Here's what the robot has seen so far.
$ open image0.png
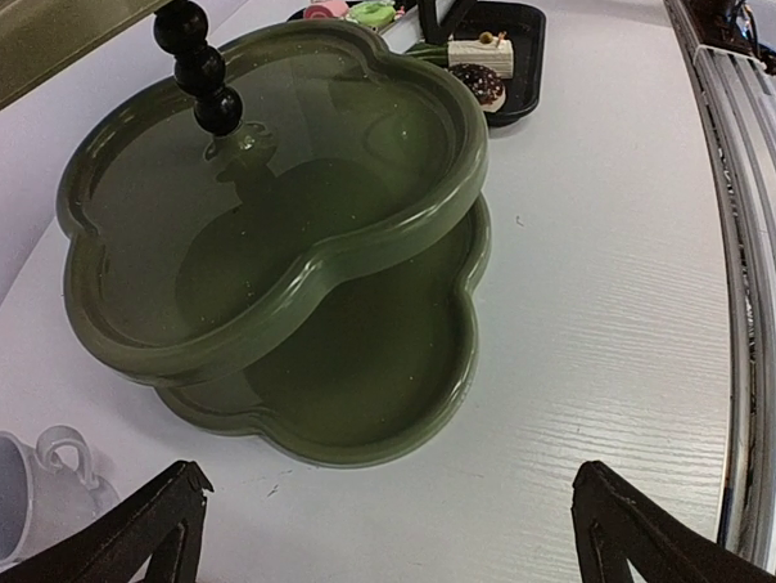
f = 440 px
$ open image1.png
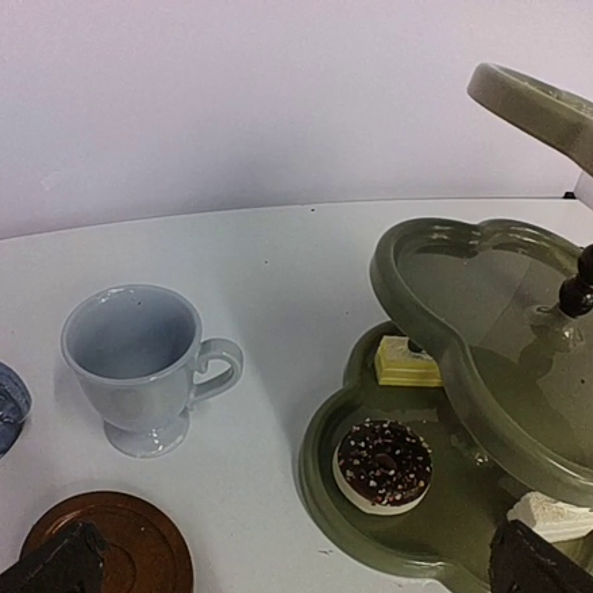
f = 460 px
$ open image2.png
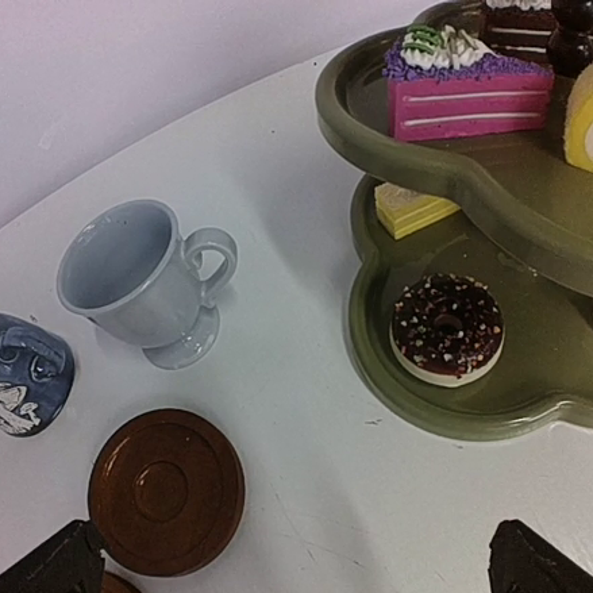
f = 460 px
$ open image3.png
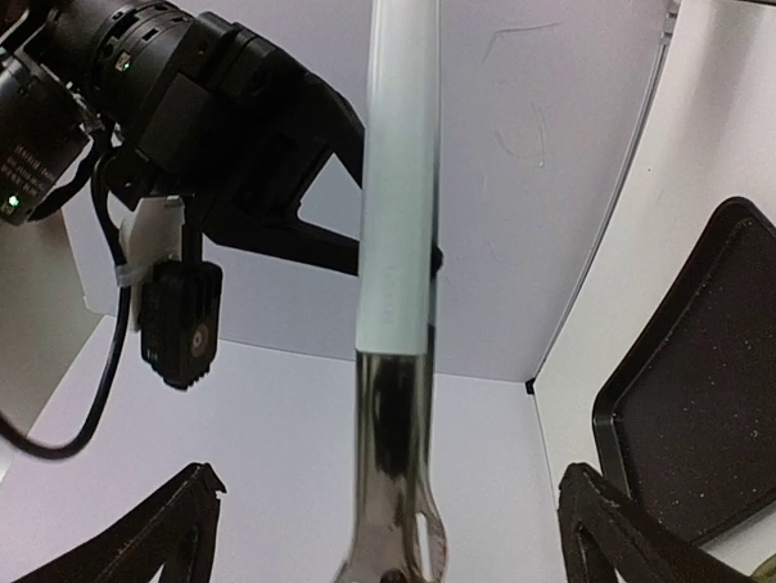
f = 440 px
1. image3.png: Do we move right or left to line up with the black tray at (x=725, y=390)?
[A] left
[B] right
B
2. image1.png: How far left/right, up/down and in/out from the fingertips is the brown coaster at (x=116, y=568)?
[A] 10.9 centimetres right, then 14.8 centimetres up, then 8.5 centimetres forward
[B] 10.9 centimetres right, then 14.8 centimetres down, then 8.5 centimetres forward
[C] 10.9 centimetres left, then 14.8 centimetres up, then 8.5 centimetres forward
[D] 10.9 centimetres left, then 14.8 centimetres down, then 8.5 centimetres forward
D
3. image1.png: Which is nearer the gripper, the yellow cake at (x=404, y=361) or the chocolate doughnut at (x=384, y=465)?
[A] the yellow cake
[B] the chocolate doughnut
B
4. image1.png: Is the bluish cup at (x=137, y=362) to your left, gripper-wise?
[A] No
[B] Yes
B
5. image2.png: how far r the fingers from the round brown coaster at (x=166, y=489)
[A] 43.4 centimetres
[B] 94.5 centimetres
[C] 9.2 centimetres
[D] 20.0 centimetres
D
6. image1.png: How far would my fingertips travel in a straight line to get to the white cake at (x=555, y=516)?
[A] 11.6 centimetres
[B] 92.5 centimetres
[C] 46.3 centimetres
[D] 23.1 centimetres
D
